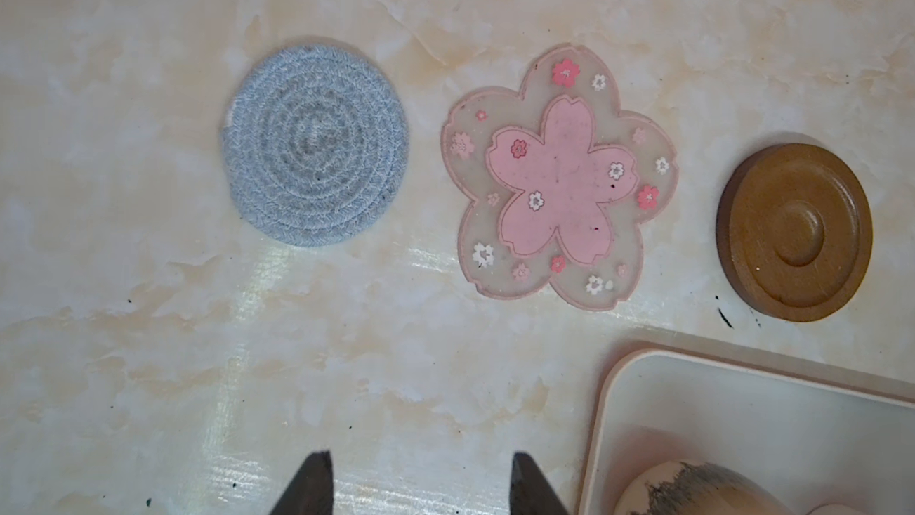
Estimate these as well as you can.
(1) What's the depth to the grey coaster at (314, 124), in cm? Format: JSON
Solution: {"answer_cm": 26.8}
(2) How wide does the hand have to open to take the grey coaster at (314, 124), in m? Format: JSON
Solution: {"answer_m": 0.103}
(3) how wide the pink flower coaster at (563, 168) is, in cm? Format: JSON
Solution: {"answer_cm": 13.8}
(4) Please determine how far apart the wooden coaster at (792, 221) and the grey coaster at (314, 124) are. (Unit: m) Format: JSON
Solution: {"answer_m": 0.313}
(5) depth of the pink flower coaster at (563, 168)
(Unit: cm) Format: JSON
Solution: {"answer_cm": 29.4}
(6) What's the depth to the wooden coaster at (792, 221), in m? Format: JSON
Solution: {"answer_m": 0.311}
